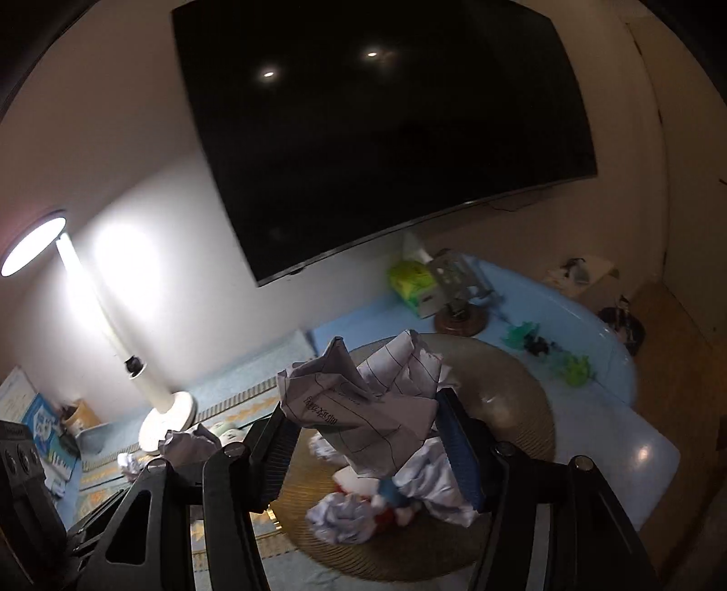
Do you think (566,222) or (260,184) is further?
(566,222)

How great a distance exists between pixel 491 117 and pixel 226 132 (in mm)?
444

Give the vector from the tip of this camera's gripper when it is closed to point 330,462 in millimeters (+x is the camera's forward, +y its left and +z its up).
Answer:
(129, 38, -104)

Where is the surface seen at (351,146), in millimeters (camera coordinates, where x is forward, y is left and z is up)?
(336, 22, 248)

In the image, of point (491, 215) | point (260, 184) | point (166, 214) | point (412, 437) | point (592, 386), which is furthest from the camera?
point (491, 215)

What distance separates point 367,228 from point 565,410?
0.358 meters

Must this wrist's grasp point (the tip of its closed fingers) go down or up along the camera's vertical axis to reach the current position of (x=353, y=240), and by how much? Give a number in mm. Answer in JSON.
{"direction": "up", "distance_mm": 157}

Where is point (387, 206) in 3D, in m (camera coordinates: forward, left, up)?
(0.393, -0.031, 0.174)

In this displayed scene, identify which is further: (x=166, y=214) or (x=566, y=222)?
(x=566, y=222)

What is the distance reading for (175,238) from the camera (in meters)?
0.386

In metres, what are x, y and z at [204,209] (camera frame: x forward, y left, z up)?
(0.386, 0.272, 0.191)

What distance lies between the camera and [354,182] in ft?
1.185

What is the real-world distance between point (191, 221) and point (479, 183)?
1.656 ft

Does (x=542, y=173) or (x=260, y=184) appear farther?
(x=542, y=173)

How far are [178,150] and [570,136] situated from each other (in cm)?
84.8

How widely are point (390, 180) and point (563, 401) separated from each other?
0.376m

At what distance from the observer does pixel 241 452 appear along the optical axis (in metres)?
0.076

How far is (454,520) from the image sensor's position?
174mm

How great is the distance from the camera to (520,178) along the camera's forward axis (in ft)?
1.472

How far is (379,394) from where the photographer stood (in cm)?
10.7

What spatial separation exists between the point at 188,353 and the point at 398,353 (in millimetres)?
515

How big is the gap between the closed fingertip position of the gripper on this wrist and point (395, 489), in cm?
12.5

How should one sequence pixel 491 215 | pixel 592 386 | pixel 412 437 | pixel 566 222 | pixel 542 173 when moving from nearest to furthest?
pixel 412 437 → pixel 592 386 → pixel 542 173 → pixel 491 215 → pixel 566 222

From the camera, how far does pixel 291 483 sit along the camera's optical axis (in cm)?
22.7

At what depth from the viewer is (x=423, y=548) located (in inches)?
6.76

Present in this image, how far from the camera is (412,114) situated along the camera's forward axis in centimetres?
33.9

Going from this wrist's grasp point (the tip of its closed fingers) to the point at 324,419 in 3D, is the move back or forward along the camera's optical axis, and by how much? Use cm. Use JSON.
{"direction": "back", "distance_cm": 3.4}
